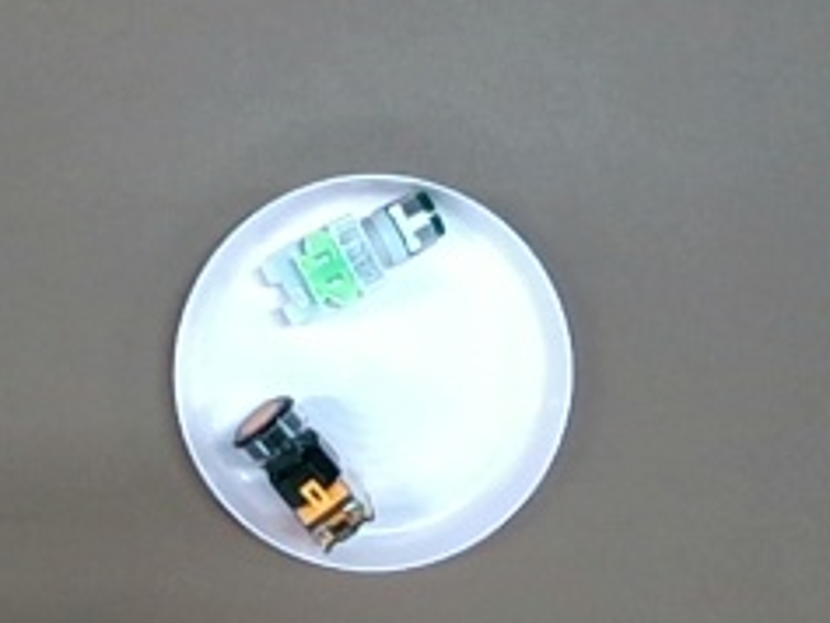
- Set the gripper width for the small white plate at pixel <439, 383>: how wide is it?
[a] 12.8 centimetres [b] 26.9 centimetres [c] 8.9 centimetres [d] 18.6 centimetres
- d
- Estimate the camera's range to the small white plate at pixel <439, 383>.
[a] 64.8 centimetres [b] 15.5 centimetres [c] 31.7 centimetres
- a
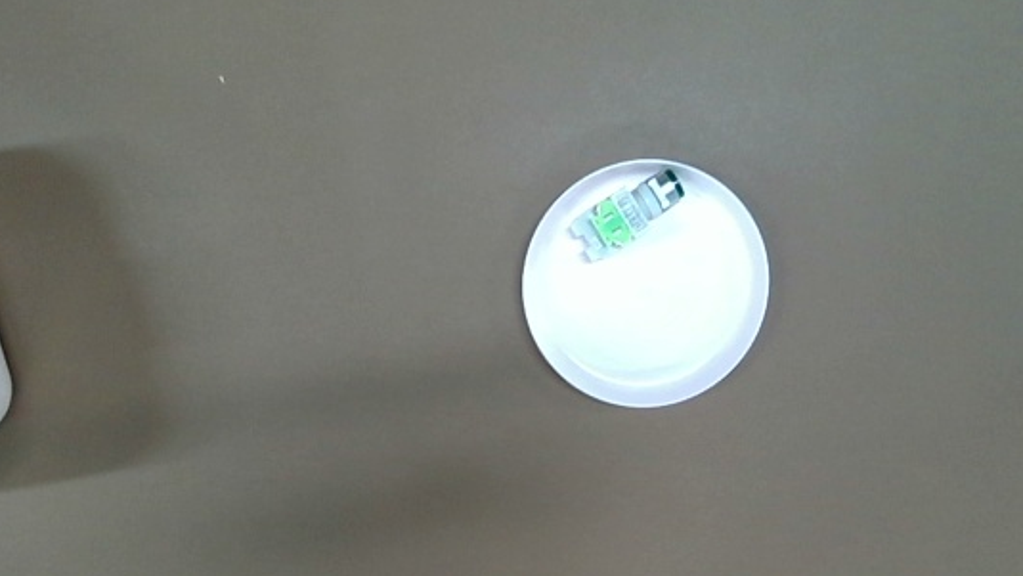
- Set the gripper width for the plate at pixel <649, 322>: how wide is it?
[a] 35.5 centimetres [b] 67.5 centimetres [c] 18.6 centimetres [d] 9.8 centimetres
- c
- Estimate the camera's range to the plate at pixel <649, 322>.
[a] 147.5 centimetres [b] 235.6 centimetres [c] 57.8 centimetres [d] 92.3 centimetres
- c
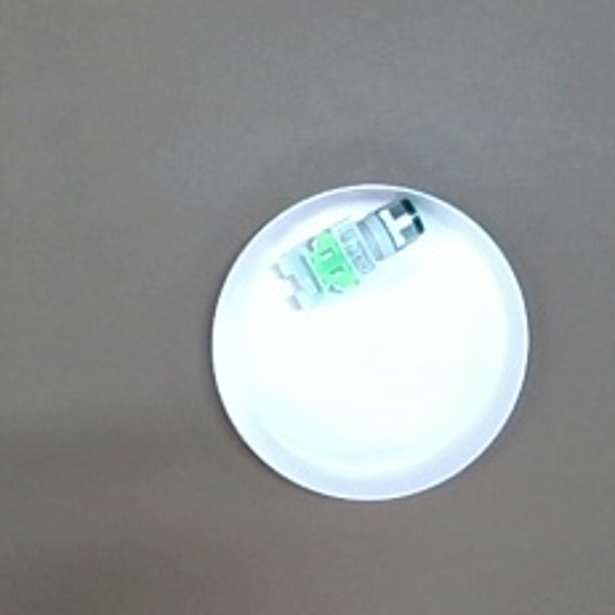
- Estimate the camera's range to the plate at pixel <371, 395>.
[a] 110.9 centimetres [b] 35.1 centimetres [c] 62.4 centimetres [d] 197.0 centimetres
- c
